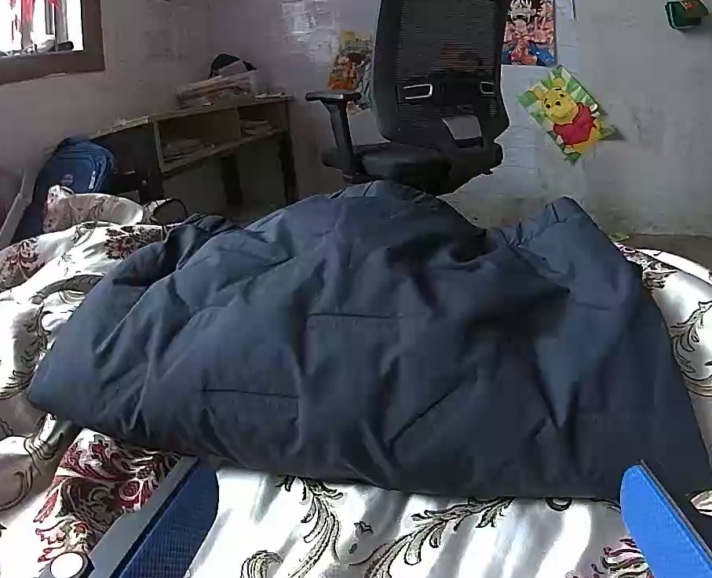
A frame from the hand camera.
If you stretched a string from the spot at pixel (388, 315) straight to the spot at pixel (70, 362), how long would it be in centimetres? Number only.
26.1
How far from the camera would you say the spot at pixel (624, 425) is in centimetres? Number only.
25.8
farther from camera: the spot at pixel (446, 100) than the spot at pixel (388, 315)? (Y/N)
Y
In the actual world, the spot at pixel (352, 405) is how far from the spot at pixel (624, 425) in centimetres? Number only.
17.1
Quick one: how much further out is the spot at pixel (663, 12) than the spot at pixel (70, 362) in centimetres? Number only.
118.2
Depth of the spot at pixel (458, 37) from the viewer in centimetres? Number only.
115.9
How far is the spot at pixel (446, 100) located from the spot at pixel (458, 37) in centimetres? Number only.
18.7
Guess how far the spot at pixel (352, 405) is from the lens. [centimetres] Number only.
28.5
